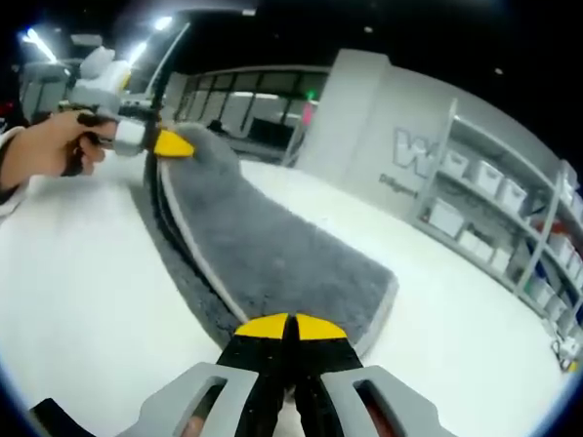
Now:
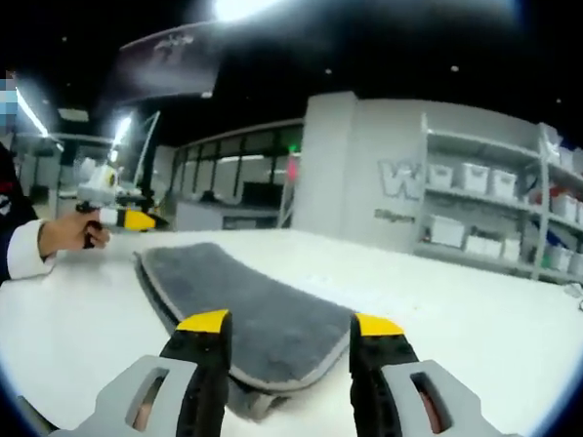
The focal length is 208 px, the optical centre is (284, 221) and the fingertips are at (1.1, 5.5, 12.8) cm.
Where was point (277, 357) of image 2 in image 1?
[319, 312]
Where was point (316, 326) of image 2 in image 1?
[355, 277]
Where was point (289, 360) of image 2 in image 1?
[335, 318]
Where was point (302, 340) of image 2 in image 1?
[343, 291]
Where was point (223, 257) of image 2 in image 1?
[240, 179]
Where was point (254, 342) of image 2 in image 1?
[287, 286]
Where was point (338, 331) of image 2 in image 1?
[377, 288]
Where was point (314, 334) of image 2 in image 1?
[356, 286]
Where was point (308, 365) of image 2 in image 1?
[356, 330]
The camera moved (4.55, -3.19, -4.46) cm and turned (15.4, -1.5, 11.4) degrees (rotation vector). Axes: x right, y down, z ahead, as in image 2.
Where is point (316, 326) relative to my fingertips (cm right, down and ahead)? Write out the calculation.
In image 1: (355, 277)
Lens distortion: small
With the camera's turn undone = (355, 277) rotated by (-15.4, 1.5, -11.4) degrees = (386, 325)
Parallax in x = 386 - 316 = 70 px
Pixels from centre = 386 - 284 = 102 px
Depth = (focal length × move right - pixels from centre × move ahead) / parallax = (208 × 4.55 - 102 × (-4.46)) / 70 = (946.4 - (-454.92)) / 70 = 1401.32 / 70 = 20.0 cm
Right of the camera ≈ 3.5 cm
Down from the camera ≈ 11.2 cm
Offset = (right, down, depth) - fingertips = (3.5, 11.2, 20.0) - (1.1, 5.5, 12.8) = (2.4, 5.7, 7.2) cm
Between the fingers? no
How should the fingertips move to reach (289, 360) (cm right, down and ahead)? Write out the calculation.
In image 1: (335, 318)
Lens distortion: large, but it has little effect on this depth
With the camera's turn undone = (335, 318) rotated by (-15.4, 1.5, -11.4) degrees = (379, 383)
Parallax in x = 379 - 289 = 90 px
Pixels from centre = 379 - 284 = 95 px
Depth = (focal length × move right - pixels from centre × move ahead) / parallax = (208 × 4.55 - 95 × (-4.46)) / 90 = (946.4 - (-423.7)) / 90 = 1370.1 / 90 = 15.2 cm
Right of the camera ≈ 0.5 cm
Down from the camera ≈ 12.2 cm
Offset = (right, down, depth) - fingertips = (0.5, 12.2, 15.2) - (1.1, 5.5, 12.8) = (-0.6, 6.7, 2.4) cm
Between the fingers? no
